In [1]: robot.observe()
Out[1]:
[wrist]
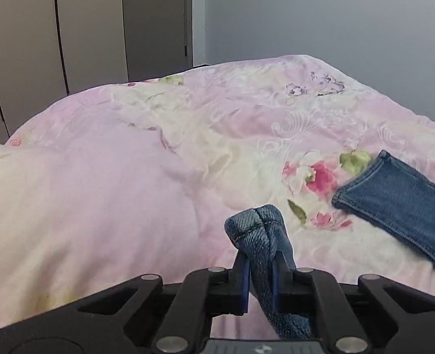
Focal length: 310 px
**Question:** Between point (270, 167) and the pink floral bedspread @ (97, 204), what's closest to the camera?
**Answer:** the pink floral bedspread @ (97, 204)

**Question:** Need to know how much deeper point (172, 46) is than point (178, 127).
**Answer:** about 2.061 m

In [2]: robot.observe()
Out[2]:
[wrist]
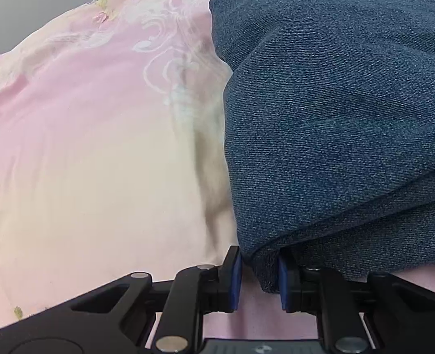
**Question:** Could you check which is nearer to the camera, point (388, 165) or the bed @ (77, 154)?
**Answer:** point (388, 165)

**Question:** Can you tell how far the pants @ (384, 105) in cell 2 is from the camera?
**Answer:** about 0.118 m

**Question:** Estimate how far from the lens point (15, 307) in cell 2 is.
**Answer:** about 0.184 m

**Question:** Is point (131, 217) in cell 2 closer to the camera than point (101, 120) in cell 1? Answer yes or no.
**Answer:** yes

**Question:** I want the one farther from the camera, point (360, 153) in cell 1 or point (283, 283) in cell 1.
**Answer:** point (360, 153) in cell 1

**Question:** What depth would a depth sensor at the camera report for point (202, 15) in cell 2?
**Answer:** about 0.332 m

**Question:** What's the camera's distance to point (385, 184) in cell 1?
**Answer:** about 0.445 m

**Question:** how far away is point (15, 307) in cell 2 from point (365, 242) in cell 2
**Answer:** about 0.247 m

